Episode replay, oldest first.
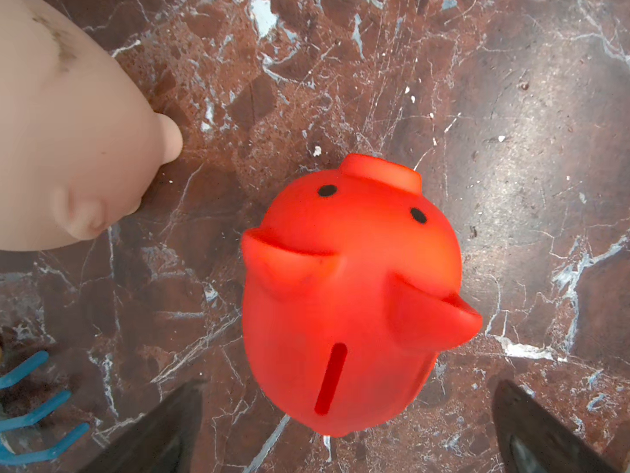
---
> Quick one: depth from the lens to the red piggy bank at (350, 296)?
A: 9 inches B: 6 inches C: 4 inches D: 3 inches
C
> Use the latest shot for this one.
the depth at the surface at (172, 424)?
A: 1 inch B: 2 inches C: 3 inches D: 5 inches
C
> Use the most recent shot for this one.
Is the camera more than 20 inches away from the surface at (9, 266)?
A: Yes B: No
B
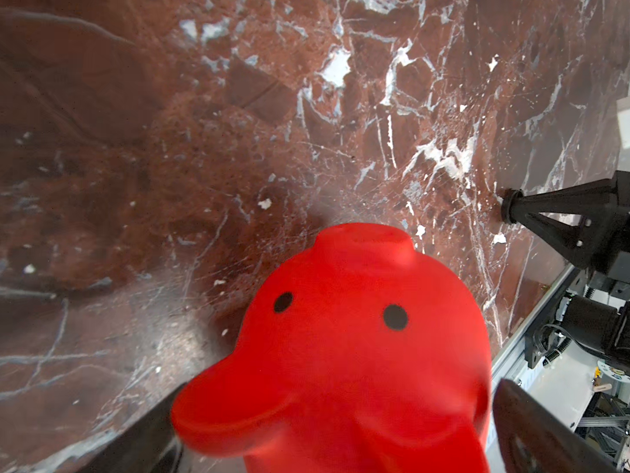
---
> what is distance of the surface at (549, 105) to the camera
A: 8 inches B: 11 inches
B
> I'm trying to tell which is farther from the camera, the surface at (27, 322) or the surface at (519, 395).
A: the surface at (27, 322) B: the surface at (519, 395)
A
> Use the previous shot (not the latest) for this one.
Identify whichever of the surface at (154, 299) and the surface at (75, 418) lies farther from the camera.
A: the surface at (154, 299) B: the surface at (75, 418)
B
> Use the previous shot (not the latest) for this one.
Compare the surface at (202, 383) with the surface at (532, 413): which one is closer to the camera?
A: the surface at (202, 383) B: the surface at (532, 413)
B
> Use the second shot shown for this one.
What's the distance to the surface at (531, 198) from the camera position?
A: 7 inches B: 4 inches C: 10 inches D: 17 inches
C
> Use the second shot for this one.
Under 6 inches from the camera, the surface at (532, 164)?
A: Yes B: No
B
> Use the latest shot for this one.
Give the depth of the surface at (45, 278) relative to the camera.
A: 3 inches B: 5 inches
B
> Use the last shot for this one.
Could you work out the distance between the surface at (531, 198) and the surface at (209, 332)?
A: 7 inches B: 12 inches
B
